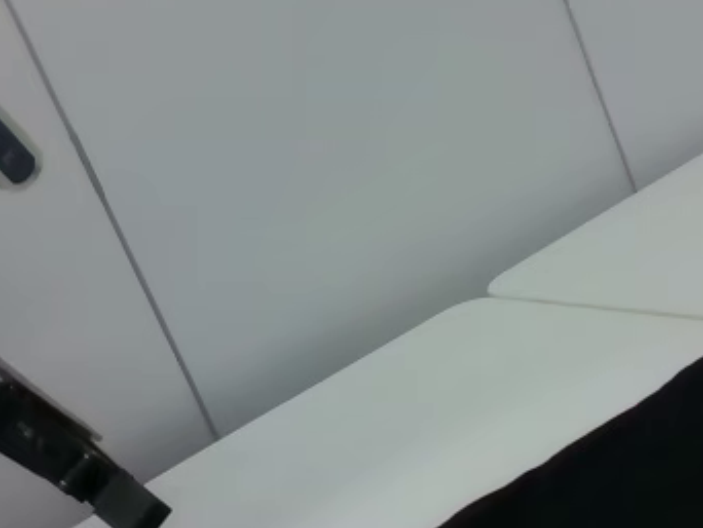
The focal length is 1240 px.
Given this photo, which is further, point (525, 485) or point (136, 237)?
point (136, 237)

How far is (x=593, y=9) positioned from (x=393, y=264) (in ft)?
0.843

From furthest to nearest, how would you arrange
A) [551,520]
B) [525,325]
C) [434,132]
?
1. [434,132]
2. [525,325]
3. [551,520]

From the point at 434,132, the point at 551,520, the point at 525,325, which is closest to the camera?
the point at 551,520

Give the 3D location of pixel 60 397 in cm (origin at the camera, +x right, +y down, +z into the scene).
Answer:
(-19.6, 9.0, 83.6)

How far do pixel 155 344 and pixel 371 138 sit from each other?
0.216 meters

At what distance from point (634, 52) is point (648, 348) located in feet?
1.229

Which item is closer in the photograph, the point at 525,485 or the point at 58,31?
the point at 525,485

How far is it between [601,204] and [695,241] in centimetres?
17.7

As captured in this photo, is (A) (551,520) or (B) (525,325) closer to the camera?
(A) (551,520)

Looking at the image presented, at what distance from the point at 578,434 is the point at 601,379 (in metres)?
0.063

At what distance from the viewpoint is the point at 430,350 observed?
830 millimetres

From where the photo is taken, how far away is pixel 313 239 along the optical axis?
896 millimetres

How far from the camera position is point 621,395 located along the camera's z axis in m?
0.646

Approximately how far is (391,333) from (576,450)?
0.353 m

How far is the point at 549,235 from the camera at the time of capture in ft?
3.193

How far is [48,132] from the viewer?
811mm

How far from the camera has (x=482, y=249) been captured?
0.953 m

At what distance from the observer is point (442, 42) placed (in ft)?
3.027

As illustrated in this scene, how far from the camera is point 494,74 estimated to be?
37.11 inches

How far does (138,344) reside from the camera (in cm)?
85.3

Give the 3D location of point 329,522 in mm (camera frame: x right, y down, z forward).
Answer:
(-11, 133, 644)

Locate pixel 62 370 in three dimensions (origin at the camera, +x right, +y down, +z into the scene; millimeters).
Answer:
(-194, 72, 833)
